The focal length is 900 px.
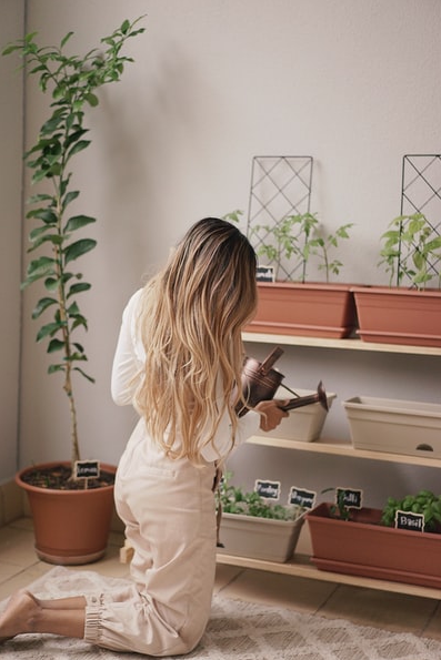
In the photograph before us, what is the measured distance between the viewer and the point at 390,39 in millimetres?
3077

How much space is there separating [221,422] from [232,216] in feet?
3.06

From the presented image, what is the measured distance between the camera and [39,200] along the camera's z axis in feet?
10.9

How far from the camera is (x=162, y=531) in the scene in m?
2.54

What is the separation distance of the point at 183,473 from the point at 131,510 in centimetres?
22

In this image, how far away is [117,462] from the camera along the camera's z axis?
11.9 ft

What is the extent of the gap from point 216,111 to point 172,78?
0.22 metres

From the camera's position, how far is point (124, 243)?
3535 millimetres

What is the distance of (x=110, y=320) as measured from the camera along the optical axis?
3.59 m

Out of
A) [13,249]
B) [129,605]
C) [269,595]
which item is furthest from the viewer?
[13,249]

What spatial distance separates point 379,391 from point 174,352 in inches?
40.1

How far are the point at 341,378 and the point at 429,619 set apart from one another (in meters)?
0.87

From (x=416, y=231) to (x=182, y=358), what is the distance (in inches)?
35.2

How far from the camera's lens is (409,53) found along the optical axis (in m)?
3.05

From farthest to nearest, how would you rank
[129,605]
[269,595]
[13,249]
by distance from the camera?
[13,249], [269,595], [129,605]

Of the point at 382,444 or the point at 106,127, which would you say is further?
the point at 106,127

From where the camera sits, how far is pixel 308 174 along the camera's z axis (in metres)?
3.23

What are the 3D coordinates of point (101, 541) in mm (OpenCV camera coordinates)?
(-445, 795, 3355)

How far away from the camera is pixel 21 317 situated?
3.73 metres

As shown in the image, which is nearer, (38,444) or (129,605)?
(129,605)

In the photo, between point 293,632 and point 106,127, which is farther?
point 106,127

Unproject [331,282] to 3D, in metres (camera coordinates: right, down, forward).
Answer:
(0.40, -0.17, 3.22)

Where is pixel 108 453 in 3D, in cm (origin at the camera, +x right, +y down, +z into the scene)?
(-46, 50, 364)
